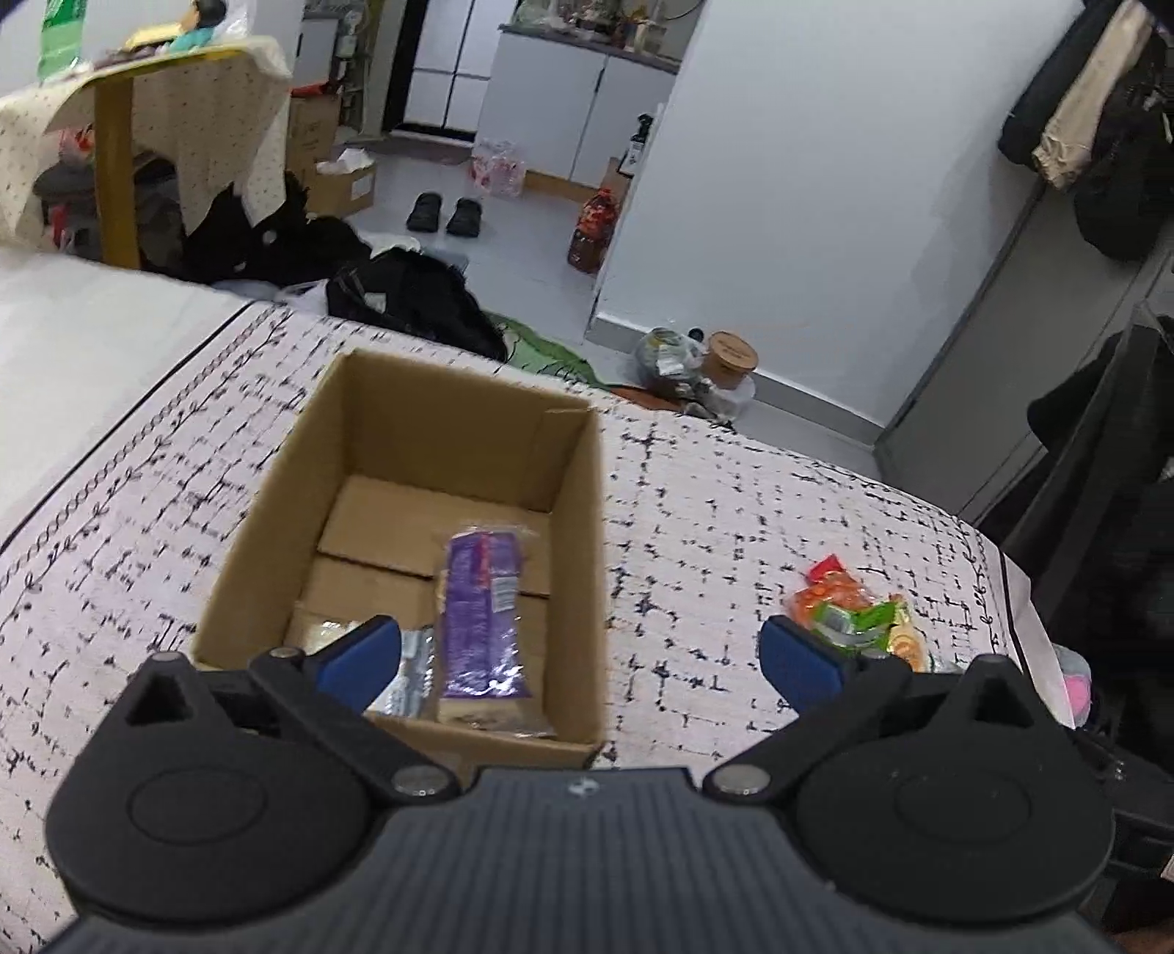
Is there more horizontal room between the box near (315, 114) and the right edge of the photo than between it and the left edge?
Yes

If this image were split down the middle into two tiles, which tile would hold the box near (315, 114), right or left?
Left

